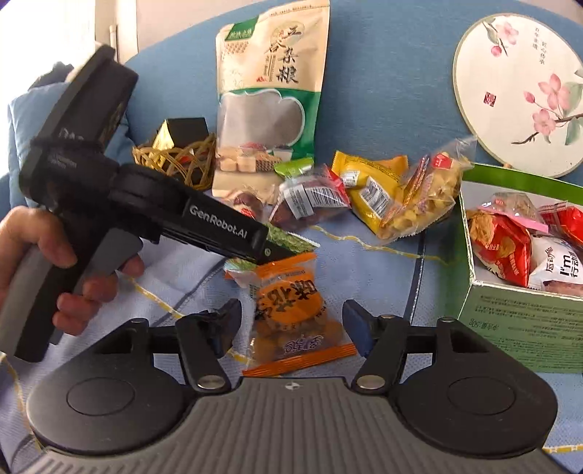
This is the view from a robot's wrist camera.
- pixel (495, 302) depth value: 0.102 meters
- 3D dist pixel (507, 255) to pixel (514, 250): 0.008 meters
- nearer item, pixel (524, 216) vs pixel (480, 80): pixel (524, 216)
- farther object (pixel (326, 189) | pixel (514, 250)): pixel (326, 189)
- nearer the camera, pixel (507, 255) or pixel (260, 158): pixel (507, 255)
